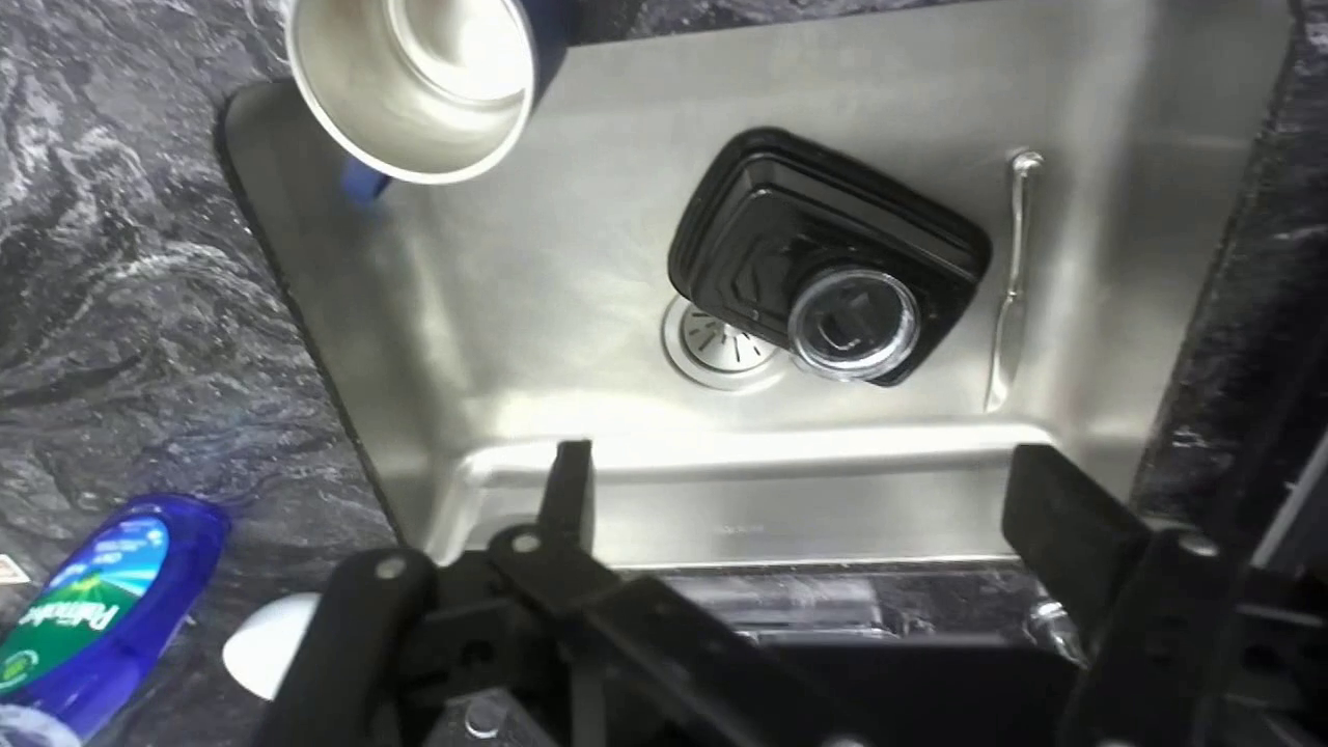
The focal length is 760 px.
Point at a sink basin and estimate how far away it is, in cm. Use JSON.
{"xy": [481, 292], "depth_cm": 63.3}
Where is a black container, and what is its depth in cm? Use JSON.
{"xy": [795, 216], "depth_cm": 52.3}
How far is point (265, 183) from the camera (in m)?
0.45
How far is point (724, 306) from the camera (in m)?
0.57
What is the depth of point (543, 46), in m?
0.32
